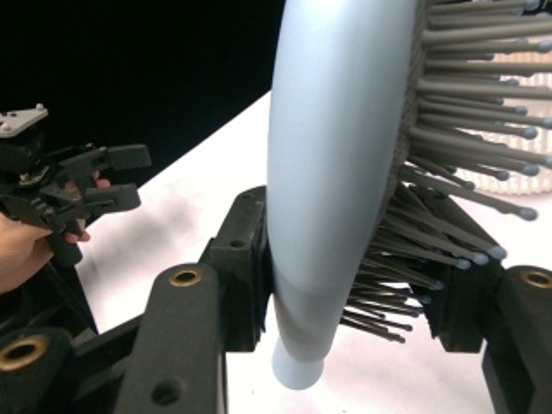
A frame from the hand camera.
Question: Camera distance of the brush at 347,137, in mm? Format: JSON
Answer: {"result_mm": 54}

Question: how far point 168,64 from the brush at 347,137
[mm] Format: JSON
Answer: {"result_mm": 1184}

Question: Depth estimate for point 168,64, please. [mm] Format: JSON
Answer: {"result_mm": 1120}

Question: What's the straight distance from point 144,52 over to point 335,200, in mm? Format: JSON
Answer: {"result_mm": 1160}

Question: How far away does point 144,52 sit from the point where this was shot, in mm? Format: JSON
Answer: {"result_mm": 1071}

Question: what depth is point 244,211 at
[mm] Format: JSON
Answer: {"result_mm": 93}

